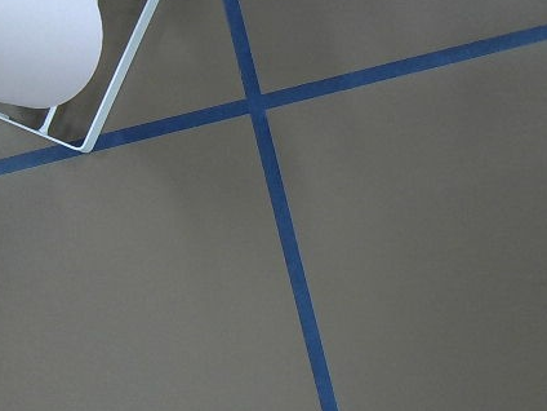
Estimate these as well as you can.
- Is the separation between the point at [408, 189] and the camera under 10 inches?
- No.
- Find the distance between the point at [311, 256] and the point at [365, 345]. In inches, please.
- 2.6 inches.
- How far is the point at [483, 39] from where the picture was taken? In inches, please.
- 15.0 inches.
